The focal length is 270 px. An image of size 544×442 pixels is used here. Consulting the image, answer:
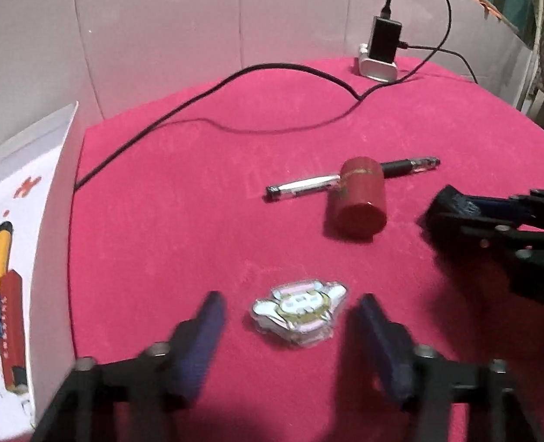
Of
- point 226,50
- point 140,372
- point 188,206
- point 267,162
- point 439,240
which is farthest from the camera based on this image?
point 226,50

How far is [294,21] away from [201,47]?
0.467ft

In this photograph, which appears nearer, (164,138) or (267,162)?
(267,162)

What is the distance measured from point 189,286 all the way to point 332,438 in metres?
0.100

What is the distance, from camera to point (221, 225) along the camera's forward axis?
0.516 ft

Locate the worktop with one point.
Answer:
(207,211)

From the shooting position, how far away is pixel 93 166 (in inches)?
8.06

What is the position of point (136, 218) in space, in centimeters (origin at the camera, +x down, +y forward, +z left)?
(-0.2, 16.2, 9.0)

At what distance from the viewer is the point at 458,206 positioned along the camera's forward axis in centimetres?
13.5

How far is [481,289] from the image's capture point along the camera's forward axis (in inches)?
4.77

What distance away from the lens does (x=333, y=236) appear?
0.493ft

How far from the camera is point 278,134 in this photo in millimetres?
220

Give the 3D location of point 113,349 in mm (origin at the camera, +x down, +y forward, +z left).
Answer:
(63, 107, 81)

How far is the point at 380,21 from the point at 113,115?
1.197ft

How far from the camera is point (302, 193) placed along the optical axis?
0.171 metres

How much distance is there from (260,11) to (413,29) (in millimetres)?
380

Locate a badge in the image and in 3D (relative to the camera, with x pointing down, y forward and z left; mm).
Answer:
(299, 313), at (38, 105, -11)

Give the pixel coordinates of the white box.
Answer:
(55,194)

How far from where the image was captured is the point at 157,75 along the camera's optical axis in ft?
0.899

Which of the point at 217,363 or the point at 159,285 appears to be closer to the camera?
the point at 217,363
